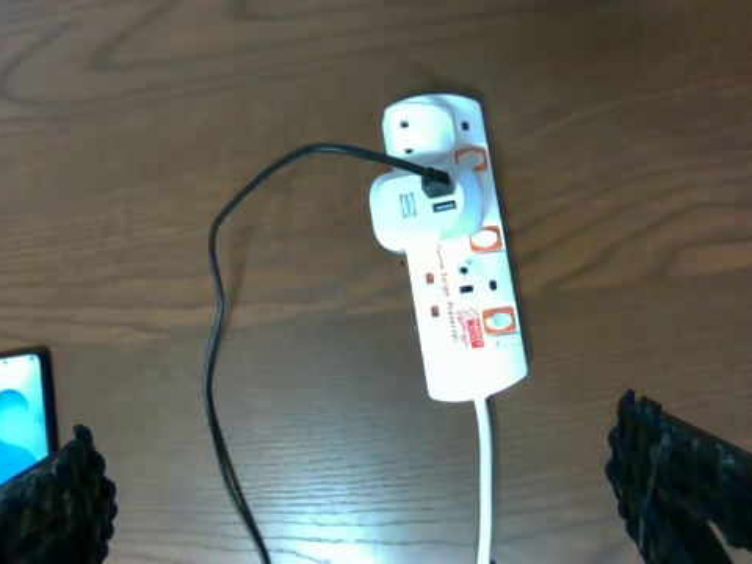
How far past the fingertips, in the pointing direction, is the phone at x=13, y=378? Looks like 279 millimetres.
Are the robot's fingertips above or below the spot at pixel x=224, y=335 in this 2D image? In the 2D image, the robot's fingertips are below the spot at pixel x=224, y=335.
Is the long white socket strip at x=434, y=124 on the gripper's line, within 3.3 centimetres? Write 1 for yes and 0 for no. 0
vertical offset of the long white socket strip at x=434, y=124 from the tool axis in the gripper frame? It's 25 millimetres up.
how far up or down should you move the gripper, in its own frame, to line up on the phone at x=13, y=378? Move the gripper 181 millimetres down.
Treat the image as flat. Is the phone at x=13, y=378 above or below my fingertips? The phone at x=13, y=378 appears above the fingertips in the image.
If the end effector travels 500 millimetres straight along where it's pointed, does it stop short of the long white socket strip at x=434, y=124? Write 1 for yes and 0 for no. 0
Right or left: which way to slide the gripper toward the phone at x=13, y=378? Left, I think.
